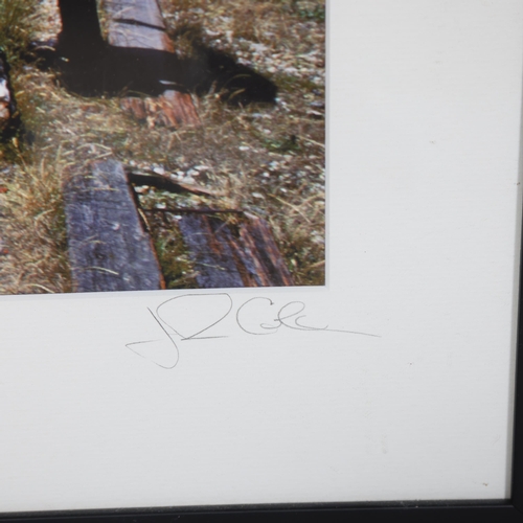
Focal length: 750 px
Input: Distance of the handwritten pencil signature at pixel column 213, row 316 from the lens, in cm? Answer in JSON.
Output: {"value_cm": 22.1}
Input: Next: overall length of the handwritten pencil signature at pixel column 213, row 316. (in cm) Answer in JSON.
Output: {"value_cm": 7.4}
